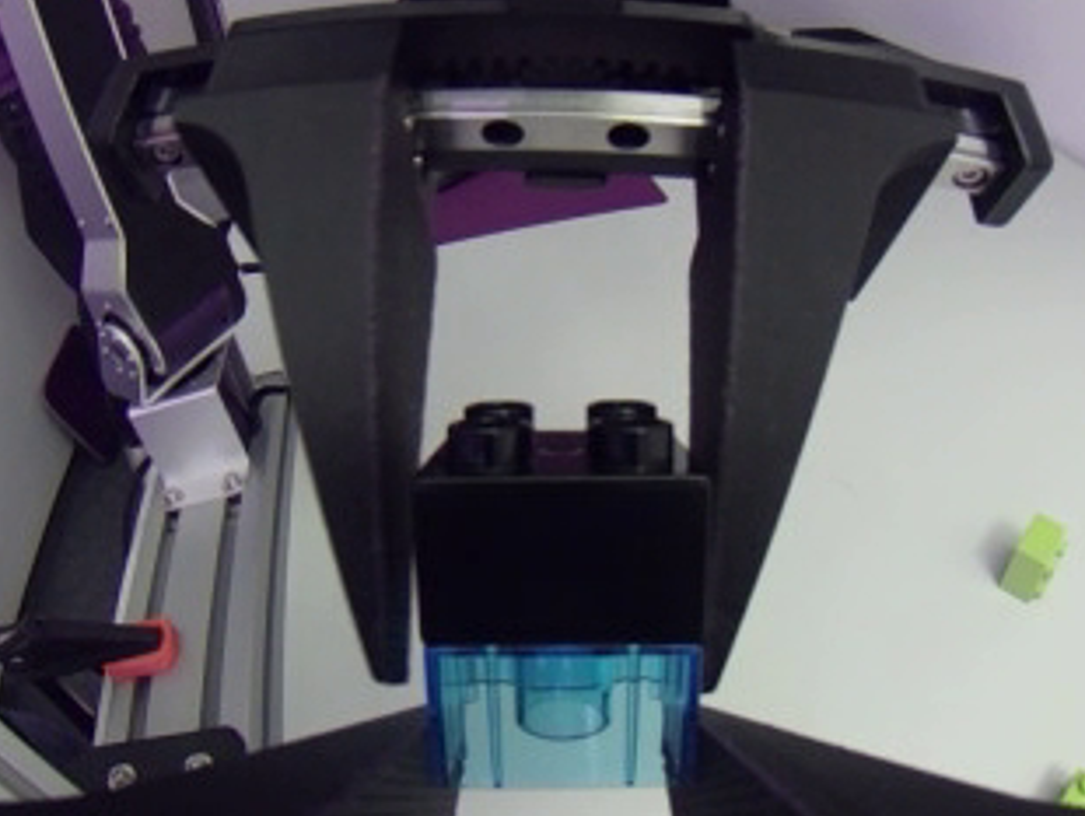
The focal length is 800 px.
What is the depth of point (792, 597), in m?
0.380
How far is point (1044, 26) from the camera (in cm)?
72.0
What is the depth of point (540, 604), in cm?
9.2
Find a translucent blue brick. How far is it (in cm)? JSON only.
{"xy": [547, 712], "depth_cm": 9.6}
